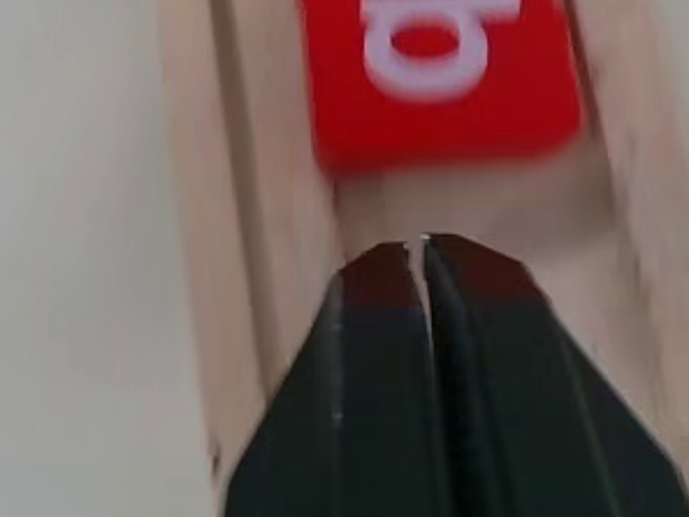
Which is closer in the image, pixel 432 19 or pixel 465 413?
pixel 465 413

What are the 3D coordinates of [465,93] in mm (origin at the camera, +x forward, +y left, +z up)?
(97, -13, 18)

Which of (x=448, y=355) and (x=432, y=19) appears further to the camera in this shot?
(x=432, y=19)

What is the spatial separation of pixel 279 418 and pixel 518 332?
0.020 meters

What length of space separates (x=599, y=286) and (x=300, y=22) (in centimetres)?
4.5

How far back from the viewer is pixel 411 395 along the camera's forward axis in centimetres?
6.8

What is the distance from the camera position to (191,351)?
114 millimetres

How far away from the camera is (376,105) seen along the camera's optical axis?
3.86 inches

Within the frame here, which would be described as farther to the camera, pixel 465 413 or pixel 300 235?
pixel 300 235

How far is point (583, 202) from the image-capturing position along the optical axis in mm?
104

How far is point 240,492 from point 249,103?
0.177 feet

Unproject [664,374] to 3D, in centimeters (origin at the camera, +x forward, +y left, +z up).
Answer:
(10.0, -3.5, -1.3)

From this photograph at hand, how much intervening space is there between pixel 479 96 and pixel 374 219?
0.022 m

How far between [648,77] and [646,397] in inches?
1.45

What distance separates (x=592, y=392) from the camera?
6.7 centimetres

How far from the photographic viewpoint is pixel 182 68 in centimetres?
10.8

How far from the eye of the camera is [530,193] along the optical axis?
108mm

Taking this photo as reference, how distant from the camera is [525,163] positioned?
0.103 m

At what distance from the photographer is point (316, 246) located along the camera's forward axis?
4.25 inches

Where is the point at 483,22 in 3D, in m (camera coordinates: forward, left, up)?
(0.099, -0.015, 0.026)
